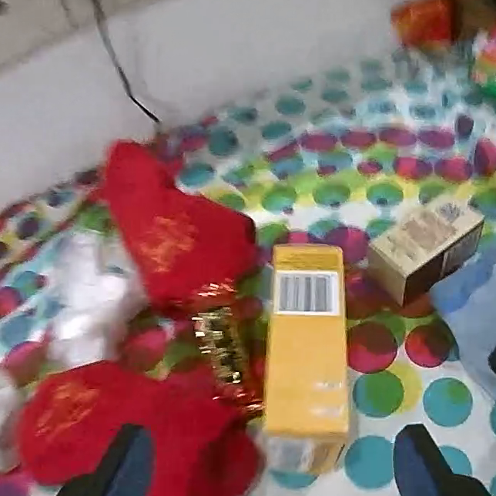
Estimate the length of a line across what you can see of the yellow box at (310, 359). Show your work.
True span ≈ 3.0 cm
Edges: (265, 357), (347, 361)
Span in pixels = √((347 − 265)² + (361 − 357)²) = 82 px
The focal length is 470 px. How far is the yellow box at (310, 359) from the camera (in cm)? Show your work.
Depth = focal length × true span ÷ span in pixels = 470 × 3.0 ÷ 82 = 17.2 cm
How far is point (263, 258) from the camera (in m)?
0.273
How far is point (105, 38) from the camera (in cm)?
28.1
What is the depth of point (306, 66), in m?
0.378
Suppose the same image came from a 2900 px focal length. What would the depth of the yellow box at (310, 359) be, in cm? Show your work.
Depth = focal length × true span ÷ span in pixels = 2900 × 3.0 ÷ 82 = 106.1 cm
